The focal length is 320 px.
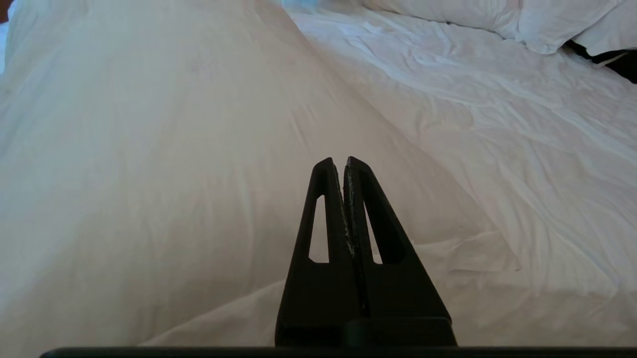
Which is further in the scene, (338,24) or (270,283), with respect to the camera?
(338,24)

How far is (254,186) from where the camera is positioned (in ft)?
0.72

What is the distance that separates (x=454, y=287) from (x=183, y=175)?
0.32 meters

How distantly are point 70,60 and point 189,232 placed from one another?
0.19 m

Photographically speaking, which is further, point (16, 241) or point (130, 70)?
point (130, 70)

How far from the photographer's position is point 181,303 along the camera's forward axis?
200 millimetres

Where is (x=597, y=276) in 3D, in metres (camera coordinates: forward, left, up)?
(0.396, -0.352, -0.122)

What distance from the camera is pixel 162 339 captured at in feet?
0.65

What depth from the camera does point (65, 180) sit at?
0.653 ft

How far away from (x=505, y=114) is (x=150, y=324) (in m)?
0.71

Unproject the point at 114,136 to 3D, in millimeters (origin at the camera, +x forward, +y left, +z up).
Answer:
(215, 138, 29)

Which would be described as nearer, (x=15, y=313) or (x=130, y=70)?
(x=15, y=313)

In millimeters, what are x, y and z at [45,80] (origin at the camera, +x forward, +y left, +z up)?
(258, 222, 81)

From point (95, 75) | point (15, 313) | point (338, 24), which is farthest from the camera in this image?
point (338, 24)

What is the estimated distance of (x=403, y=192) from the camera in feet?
0.90

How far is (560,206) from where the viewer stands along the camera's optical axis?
1.492ft

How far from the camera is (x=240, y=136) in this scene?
22.8 cm

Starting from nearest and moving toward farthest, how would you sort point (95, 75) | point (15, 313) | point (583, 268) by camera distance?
point (15, 313), point (95, 75), point (583, 268)

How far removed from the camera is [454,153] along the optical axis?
1.695ft

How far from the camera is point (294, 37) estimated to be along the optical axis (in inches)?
13.32

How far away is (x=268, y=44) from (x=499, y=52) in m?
0.94

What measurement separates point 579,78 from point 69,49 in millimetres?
1139

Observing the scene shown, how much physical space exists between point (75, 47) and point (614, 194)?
718 mm
